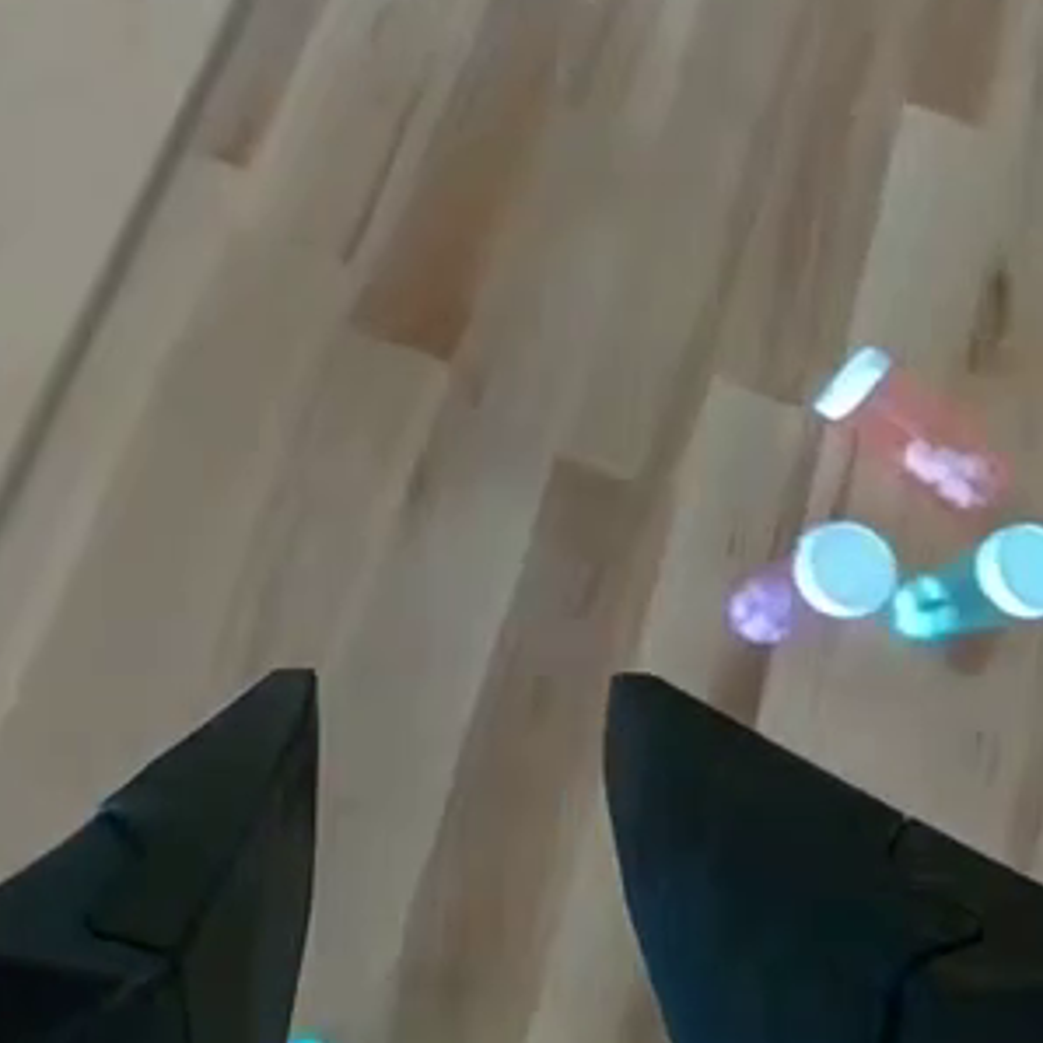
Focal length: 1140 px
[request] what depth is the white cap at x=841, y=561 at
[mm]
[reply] It's roughly 318 millimetres from the lens.
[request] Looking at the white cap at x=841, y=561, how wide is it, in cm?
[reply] 2.9 centimetres or so.
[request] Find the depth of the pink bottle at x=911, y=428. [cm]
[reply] Looks like 40.0 centimetres.
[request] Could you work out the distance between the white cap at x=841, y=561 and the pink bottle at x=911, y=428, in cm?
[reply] Roughly 11.0 centimetres.
